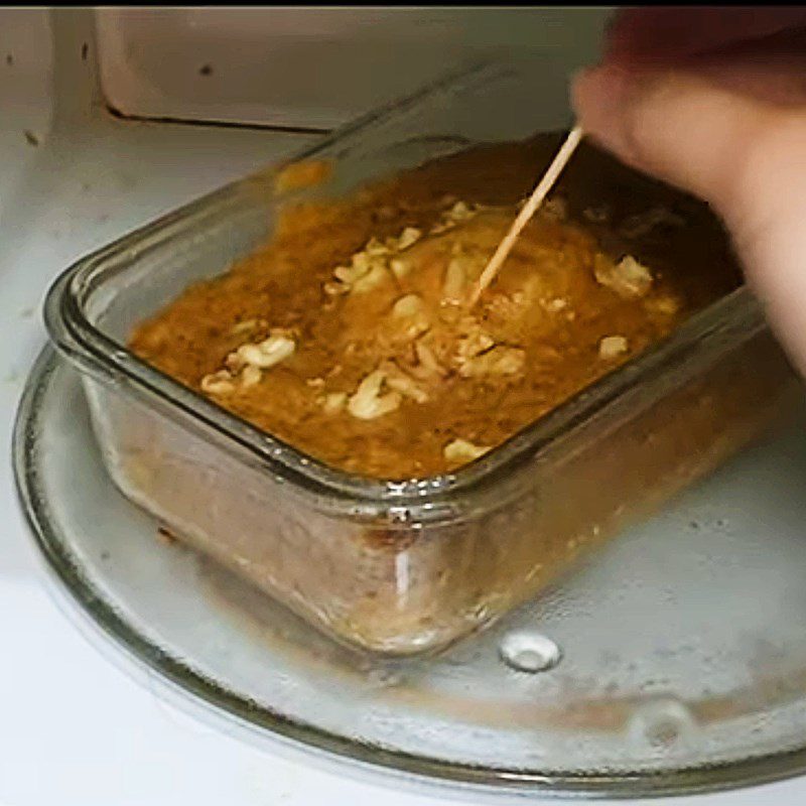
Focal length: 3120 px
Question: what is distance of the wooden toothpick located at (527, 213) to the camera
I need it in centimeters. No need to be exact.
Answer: 70

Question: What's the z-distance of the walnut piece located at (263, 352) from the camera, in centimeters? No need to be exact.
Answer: 71

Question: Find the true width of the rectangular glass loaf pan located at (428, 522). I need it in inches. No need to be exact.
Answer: 5

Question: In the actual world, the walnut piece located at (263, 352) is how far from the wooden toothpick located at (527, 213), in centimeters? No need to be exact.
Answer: 7

